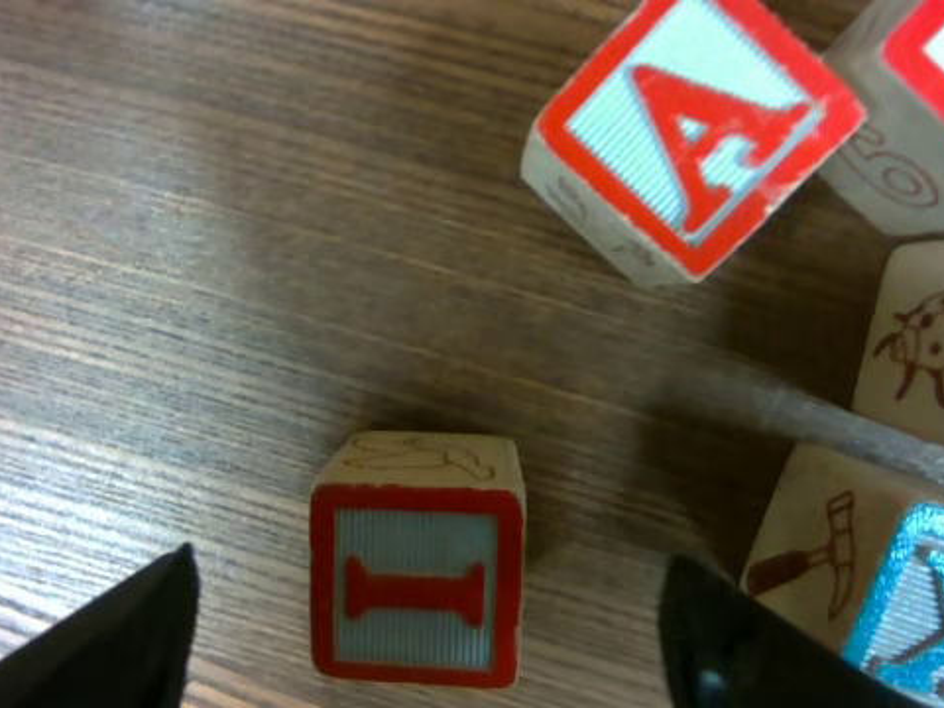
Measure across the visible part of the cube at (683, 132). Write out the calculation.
Physical size ≈ 2.9 cm
Edge pixels: (600, 49), (767, 215)
Size in pixels = √((767 − 600)² + (215 − 49)²) = 235 px
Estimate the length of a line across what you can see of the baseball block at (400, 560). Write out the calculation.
Physical size ≈ 2.8 cm
Edge pixels: (311, 560), (522, 560)
Size in pixels = 522 − 311 = 211 px
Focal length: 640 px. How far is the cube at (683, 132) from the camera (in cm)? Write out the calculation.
Depth = focal length × physical size / size in pixels = 640 × 2.9 / 235 = 7.9 cm
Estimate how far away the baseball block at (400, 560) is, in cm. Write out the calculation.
Depth = focal length × physical size / size in pixels = 640 × 2.8 / 211 = 8.5 cm
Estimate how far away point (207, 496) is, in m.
0.121
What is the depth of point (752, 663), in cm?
6.9
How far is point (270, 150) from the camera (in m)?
0.113
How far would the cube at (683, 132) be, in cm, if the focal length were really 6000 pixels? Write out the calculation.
Depth = focal length × physical size / size in pixels = 6000 × 2.9 / 235 = 74.0 cm
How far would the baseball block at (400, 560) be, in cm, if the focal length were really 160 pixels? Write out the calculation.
Depth = focal length × physical size / size in pixels = 160 × 2.8 / 211 = 2.1 cm
